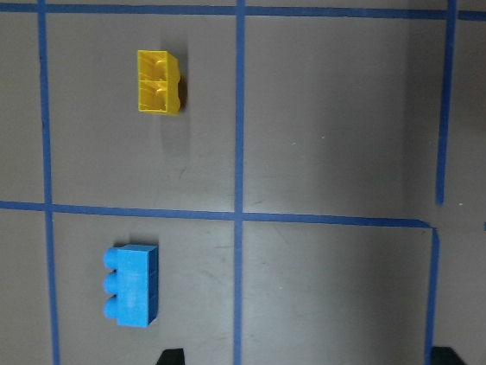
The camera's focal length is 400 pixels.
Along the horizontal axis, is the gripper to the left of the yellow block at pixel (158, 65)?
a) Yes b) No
b
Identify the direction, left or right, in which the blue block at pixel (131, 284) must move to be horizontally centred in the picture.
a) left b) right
b
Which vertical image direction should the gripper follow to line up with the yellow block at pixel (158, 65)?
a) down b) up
b
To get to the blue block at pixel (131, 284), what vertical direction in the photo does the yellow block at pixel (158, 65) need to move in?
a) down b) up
a
